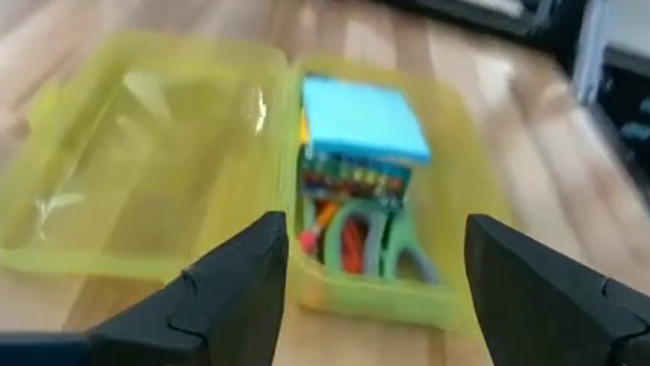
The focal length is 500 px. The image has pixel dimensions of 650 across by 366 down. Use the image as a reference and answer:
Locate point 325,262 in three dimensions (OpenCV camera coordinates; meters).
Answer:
(0.000, 0.043, 0.279)

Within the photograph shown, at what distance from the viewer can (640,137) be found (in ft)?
2.261

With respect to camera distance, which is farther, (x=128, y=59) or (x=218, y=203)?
(x=128, y=59)

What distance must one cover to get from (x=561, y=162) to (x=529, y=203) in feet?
0.289

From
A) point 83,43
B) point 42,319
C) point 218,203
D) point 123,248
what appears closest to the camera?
point 42,319

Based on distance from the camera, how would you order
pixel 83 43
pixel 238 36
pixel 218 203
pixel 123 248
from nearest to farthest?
pixel 123 248 → pixel 218 203 → pixel 83 43 → pixel 238 36

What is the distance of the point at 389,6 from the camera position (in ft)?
2.001

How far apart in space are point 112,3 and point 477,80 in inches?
14.29

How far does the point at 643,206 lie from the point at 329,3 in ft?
1.252

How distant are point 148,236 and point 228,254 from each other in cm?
20.3

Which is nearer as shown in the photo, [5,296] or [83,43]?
[5,296]

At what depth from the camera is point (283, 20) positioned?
502 mm

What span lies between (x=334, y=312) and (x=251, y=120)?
0.163 metres

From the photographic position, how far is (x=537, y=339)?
77mm

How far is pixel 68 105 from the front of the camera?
12.89 inches

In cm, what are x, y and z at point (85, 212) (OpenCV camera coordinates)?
(-12.8, 1.6, 27.1)

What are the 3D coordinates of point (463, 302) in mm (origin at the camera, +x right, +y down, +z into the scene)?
(70, 59, 251)

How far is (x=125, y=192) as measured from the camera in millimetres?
288

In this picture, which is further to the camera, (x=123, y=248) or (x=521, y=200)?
(x=521, y=200)

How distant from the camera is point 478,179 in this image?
0.378 metres

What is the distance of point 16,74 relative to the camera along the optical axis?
1.099 feet

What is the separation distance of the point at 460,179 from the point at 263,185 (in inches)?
6.00

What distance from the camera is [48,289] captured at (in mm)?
236
